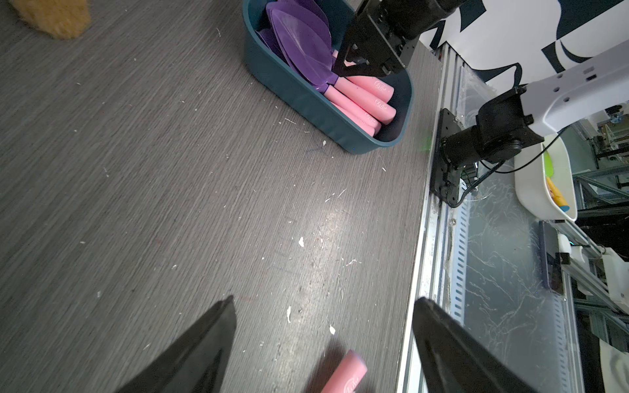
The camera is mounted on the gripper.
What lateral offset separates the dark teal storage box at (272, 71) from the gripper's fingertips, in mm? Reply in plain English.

It's 57 millimeters to the left.

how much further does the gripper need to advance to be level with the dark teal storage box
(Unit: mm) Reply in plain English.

Around 229 millimeters to go.

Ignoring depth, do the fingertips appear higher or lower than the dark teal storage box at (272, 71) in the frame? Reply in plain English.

In the frame, the fingertips appear lower than the dark teal storage box at (272, 71).

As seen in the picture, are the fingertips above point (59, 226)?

No.

